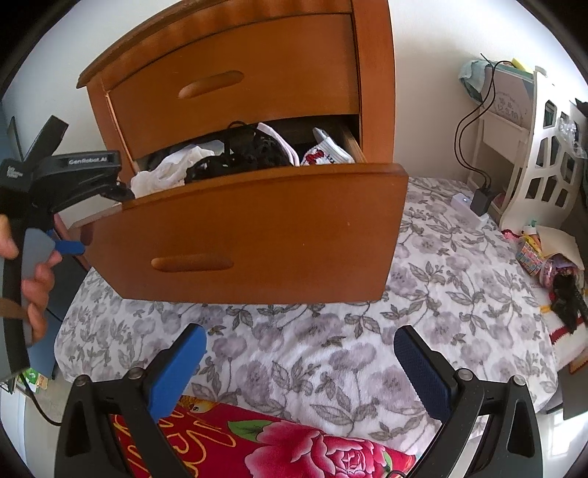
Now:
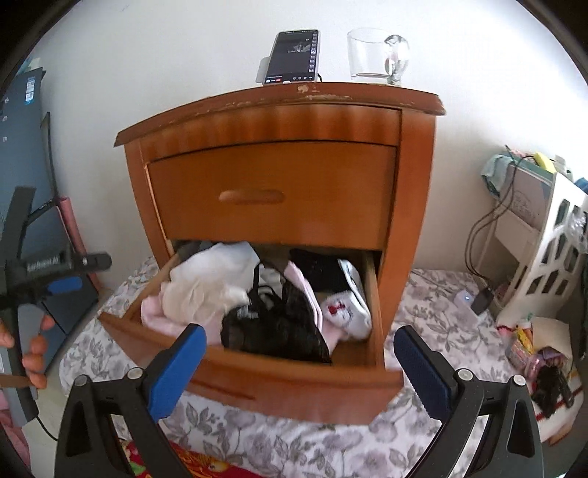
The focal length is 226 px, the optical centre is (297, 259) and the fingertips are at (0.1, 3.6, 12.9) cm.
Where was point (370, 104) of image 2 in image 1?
out of view
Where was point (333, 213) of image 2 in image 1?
[296, 79]
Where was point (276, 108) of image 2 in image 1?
[225, 2]
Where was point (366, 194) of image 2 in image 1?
[328, 56]
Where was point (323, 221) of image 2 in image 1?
[287, 90]
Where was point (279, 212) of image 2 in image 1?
[240, 92]
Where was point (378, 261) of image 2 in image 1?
[357, 129]
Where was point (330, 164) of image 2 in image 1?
[286, 35]
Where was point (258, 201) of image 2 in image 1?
[217, 87]
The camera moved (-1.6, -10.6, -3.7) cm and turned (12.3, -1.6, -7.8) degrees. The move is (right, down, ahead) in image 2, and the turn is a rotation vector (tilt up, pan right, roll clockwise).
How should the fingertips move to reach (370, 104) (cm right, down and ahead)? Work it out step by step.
Same point in image 1: out of view, so can't triangulate
Estimated depth ≈ 19.7 cm
Right of the camera ≈ 8.0 cm
Down from the camera ≈ -17.0 cm
Offset = (right, down, depth) - fingertips = (8.0, -17.0, 19.7) - (0.1, 3.6, 12.9) = (7.9, -20.6, 6.8) cm
Would closing now pinch that exact spot? no
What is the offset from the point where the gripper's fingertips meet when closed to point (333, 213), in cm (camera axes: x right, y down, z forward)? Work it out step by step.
Same point in image 1: (296, 79)
Lens distortion: too large to triangulate
Estimated depth ≈ 29.2 cm
Right of the camera ≈ 4.7 cm
Down from the camera ≈ -6.1 cm
Offset = (right, down, depth) - fingertips = (4.7, -6.1, 29.2) - (0.1, 3.6, 12.9) = (4.6, -9.7, 16.3) cm
Would closing now pinch that exact spot? no
